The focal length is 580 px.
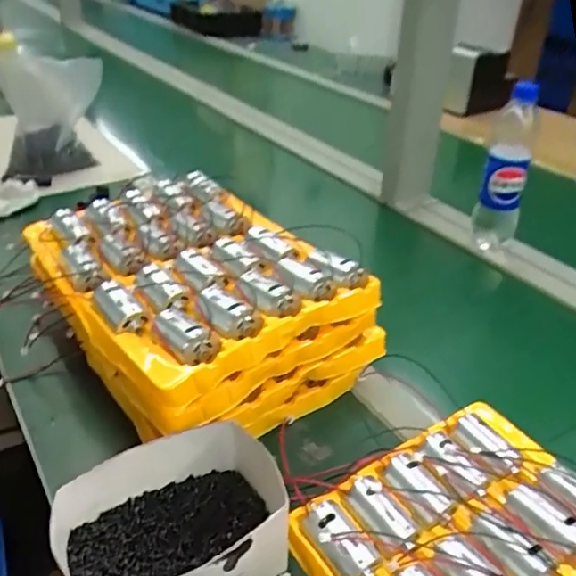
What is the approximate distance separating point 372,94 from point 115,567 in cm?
162.4

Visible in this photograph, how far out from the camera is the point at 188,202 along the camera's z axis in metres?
0.677

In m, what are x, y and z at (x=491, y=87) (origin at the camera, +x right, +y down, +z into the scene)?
(0.507, -0.498, 1.434)

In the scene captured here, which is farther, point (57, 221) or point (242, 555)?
point (57, 221)

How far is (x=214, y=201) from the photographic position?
2.256ft

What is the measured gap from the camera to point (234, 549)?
1.205 feet

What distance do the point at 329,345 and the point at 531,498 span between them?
208mm

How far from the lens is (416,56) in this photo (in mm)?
887

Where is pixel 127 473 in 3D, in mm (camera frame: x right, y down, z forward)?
(-121, 140, 437)

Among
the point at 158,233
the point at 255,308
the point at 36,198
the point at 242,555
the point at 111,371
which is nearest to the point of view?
the point at 242,555

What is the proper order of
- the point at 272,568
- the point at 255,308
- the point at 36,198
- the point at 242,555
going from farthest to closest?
the point at 36,198 > the point at 255,308 > the point at 272,568 > the point at 242,555

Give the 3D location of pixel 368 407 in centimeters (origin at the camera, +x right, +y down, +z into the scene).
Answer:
(8.7, 12.9, 62.2)

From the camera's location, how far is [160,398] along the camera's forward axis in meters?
0.434

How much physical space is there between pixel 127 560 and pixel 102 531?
0.033 meters

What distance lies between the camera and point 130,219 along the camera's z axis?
63.6cm

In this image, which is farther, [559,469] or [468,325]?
[468,325]

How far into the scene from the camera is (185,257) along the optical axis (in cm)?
56.3

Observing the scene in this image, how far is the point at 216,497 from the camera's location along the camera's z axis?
18.16 inches

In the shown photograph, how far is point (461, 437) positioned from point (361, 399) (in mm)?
126

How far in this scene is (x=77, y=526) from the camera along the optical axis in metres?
0.429

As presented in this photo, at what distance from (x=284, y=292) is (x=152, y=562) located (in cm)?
23.0

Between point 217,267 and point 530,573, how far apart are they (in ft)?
1.155

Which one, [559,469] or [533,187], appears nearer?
[559,469]
